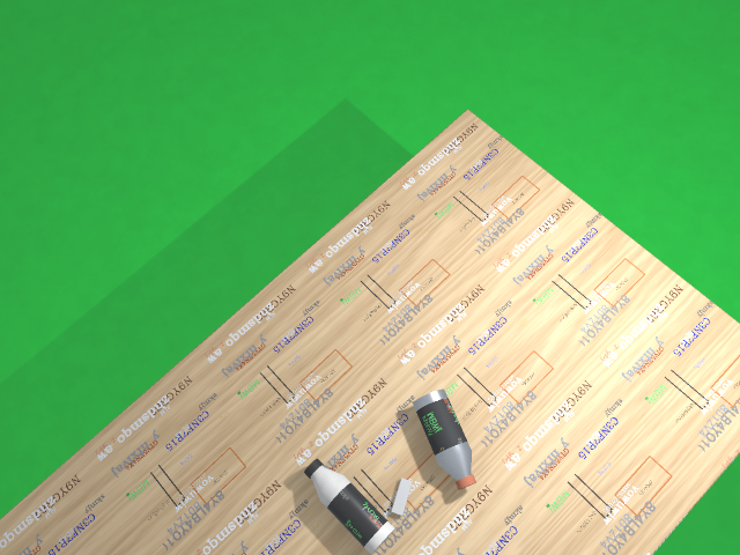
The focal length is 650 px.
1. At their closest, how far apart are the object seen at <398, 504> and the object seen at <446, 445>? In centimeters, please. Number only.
5
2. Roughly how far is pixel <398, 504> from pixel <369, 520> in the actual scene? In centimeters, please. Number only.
6
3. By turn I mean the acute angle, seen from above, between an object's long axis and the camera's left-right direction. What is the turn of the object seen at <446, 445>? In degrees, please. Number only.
68
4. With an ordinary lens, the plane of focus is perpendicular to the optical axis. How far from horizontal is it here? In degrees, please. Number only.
22
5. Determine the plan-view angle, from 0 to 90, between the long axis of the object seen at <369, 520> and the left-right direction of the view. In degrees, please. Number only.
44
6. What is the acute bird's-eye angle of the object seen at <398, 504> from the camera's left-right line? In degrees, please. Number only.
71
